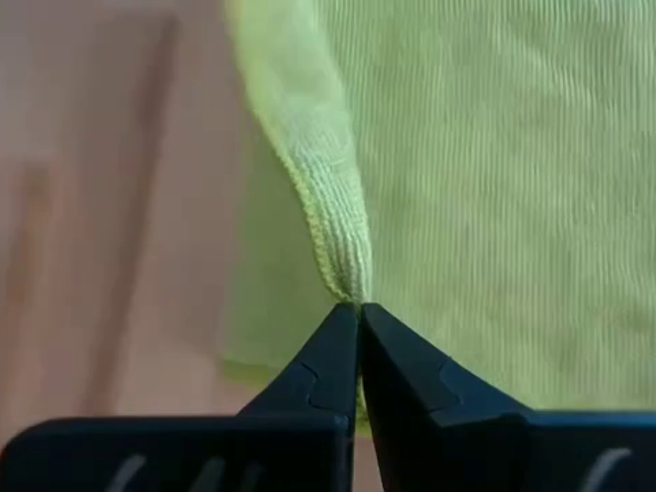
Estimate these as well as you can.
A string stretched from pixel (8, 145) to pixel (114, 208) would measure 5.6 centimeters.
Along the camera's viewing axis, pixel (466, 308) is 16.2 centimeters out.
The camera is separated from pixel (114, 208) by 17.5 centimeters.
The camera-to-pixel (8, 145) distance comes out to 18.1 centimeters.
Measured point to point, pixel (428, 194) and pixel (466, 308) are 4.4 centimeters apart.
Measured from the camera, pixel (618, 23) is 17.1 centimeters away.
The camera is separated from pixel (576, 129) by 16.9 centimeters.
